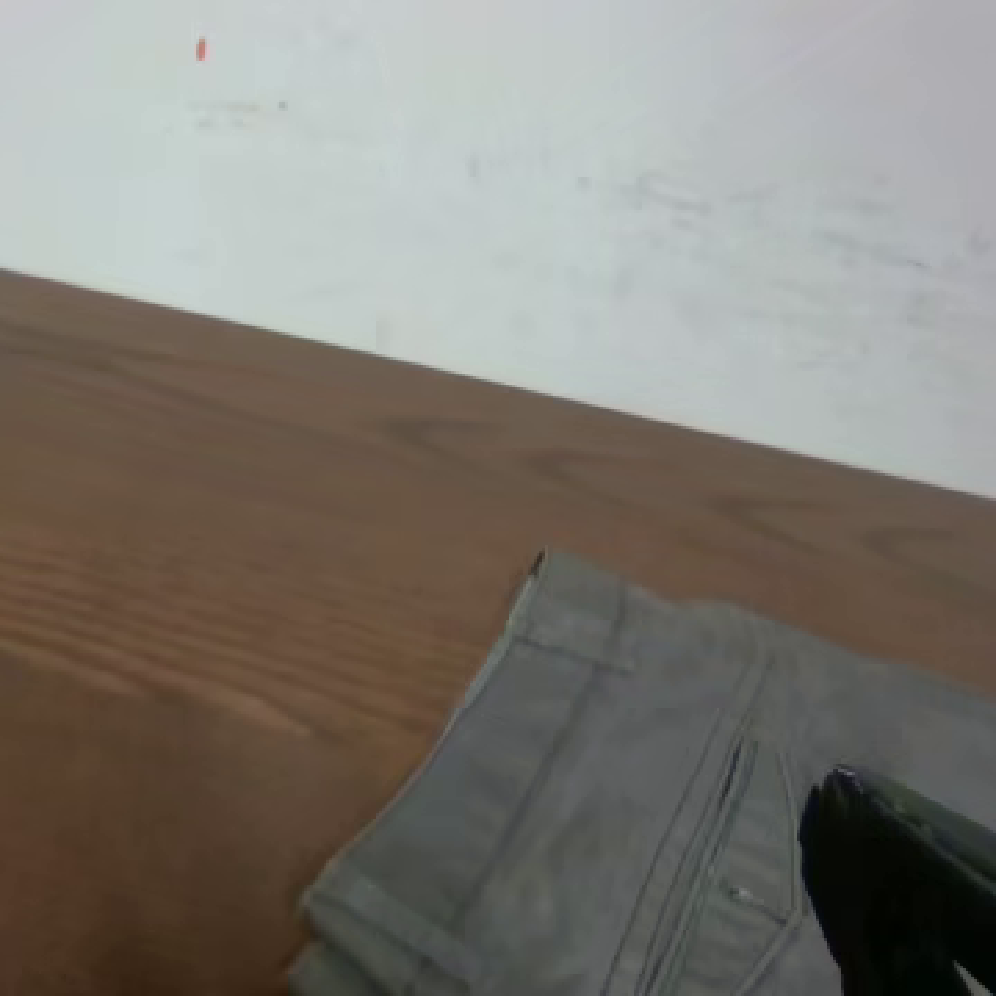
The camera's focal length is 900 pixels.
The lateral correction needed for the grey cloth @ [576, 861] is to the right.
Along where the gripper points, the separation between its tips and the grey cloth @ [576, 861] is 0.142 m.
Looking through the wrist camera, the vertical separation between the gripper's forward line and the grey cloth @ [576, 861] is 0.165 m down.
